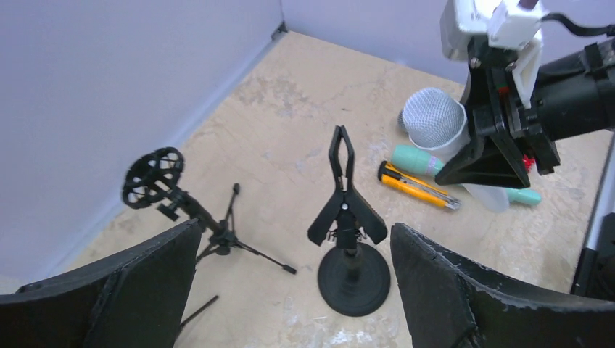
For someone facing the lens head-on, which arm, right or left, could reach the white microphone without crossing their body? left
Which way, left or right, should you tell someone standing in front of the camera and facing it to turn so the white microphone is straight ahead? left
